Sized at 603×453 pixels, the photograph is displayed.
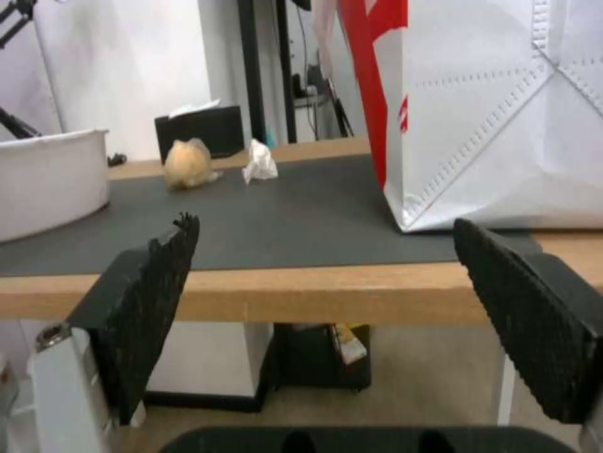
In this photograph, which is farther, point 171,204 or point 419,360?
point 419,360

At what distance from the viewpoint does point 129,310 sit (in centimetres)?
7.9

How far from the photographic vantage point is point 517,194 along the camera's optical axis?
0.235m

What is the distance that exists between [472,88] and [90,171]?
495 mm

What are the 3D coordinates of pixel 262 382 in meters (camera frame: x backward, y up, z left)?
(-1.226, -0.468, 0.159)

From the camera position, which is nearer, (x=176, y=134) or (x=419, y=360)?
(x=176, y=134)

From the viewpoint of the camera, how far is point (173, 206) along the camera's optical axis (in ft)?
1.486

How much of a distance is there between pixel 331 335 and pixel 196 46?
3.187ft

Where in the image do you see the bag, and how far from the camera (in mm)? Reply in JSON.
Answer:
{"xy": [503, 114], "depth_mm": 229}

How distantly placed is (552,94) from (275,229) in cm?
24.8

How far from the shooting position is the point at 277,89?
1.422 meters

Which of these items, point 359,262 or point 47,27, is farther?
point 47,27

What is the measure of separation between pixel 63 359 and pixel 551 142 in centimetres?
28.8

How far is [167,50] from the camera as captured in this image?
2.968 ft

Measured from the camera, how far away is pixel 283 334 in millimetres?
1385

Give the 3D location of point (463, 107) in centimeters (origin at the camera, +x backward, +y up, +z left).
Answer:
(-23.8, 6.9, -12.5)

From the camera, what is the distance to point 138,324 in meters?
0.082

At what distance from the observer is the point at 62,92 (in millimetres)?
1005

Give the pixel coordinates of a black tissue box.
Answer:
[200, 131]
